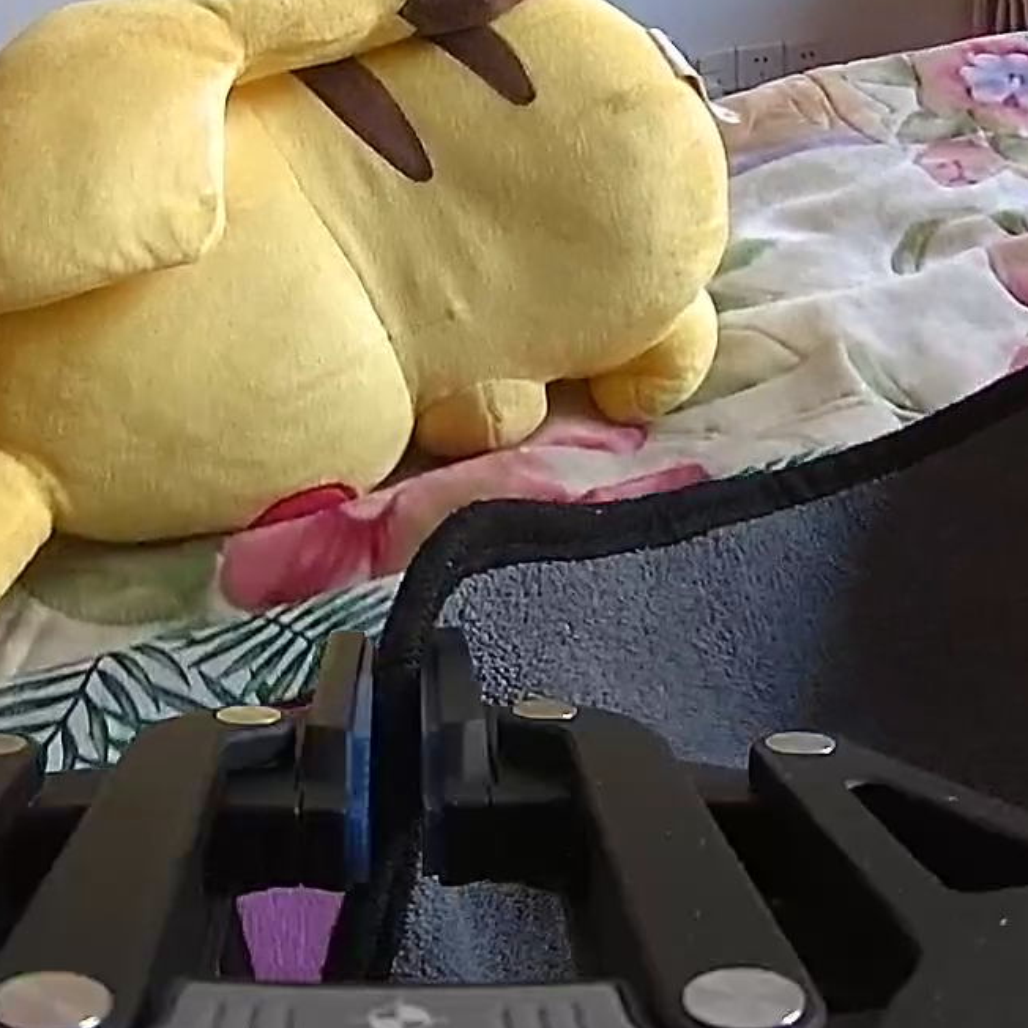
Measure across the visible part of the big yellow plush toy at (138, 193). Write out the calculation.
Real size ≈ 22.3 cm
Endpoints: (67, 8), (260, 512)
Size in the image = √((260 − 67)² + (512 − 8)²) = 540 px
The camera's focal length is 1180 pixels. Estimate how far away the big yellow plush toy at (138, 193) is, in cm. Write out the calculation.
Depth = focal length × real size ÷ size in the image = 1180 × 22.3 ÷ 540 = 48.7 cm
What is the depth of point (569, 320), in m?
0.514
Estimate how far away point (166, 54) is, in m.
0.448
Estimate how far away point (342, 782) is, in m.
0.100
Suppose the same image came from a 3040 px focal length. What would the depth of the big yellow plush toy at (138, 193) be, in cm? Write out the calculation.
Depth = focal length × real size ÷ size in the image = 3040 × 22.3 ÷ 540 = 125.5 cm
